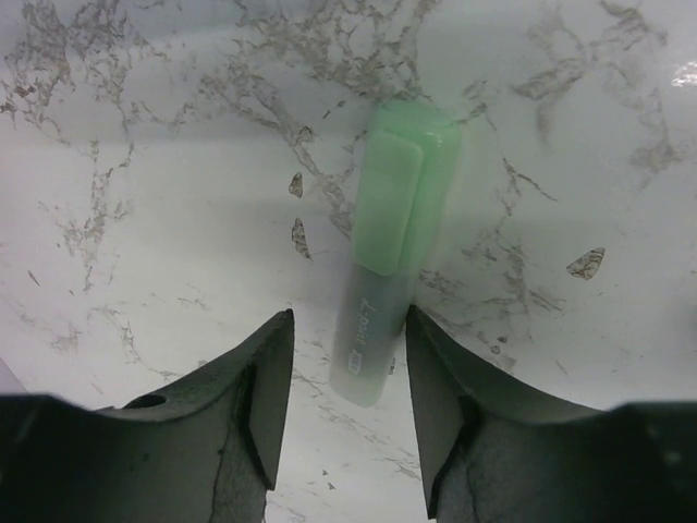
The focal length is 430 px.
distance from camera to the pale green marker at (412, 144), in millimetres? 106 millimetres
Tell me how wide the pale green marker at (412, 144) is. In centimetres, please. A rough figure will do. 2 centimetres
